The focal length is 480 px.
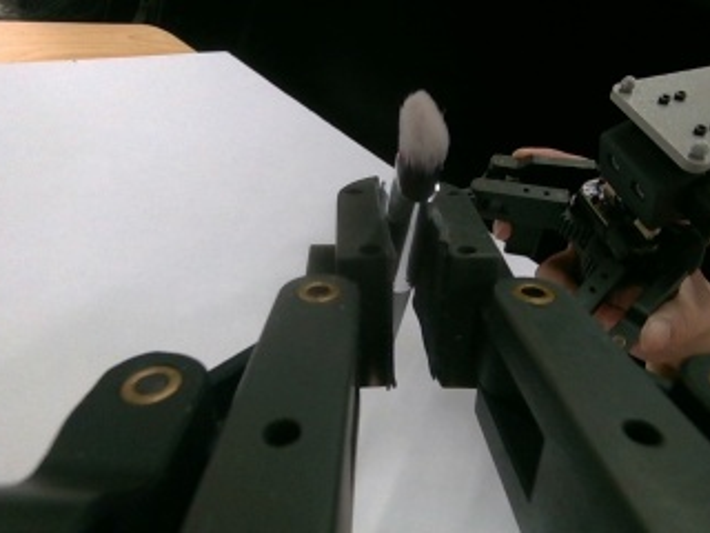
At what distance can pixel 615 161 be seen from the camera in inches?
8.95

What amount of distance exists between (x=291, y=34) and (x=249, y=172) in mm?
1139

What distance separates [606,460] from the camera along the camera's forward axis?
0.05 meters

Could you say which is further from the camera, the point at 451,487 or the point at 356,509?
the point at 451,487

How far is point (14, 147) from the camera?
0.979 ft

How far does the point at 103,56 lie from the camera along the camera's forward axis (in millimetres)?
477

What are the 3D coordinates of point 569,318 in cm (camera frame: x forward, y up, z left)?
(7.1, -0.8, -3.2)

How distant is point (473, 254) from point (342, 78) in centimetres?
137.4

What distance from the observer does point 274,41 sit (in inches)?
55.39

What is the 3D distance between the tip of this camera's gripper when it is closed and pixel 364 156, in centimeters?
43.8

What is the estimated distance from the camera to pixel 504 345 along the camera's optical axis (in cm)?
7.3

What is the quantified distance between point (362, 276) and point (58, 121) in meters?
0.34

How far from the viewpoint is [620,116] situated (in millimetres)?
1071

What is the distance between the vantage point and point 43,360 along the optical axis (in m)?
0.21

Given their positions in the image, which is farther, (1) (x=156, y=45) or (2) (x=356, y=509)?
(1) (x=156, y=45)

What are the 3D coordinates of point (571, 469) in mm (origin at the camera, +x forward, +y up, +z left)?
(53, -23, -24)

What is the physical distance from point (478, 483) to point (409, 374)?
7.4cm

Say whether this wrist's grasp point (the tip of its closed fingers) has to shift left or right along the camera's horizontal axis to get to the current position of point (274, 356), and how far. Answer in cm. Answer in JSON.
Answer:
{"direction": "left", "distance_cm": 1.9}

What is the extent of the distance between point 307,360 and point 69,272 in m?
0.23

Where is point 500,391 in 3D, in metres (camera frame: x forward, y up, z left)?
(0.082, -0.021, -0.025)

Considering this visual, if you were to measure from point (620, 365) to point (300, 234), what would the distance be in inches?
12.41

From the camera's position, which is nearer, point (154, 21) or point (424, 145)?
point (424, 145)

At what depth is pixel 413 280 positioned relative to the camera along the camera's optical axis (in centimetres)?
10.7

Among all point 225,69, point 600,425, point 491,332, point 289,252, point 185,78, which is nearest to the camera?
point 600,425

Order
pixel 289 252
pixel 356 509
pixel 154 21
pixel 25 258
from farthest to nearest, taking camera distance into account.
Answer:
1. pixel 154 21
2. pixel 289 252
3. pixel 25 258
4. pixel 356 509

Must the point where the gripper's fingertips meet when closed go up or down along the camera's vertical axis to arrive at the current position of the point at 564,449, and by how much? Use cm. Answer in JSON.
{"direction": "down", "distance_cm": 2.6}

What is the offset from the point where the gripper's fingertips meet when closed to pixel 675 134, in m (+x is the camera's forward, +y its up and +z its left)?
(0.088, 0.051, -0.125)
